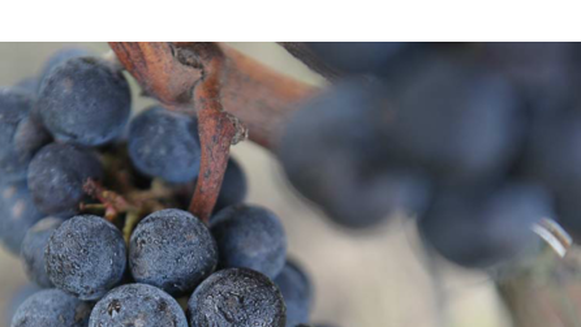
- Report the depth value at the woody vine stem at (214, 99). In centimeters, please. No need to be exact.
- 14 cm.
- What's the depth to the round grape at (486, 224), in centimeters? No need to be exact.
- Maybe 9 cm.
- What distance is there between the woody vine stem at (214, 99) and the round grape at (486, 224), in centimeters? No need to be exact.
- Approximately 5 cm.
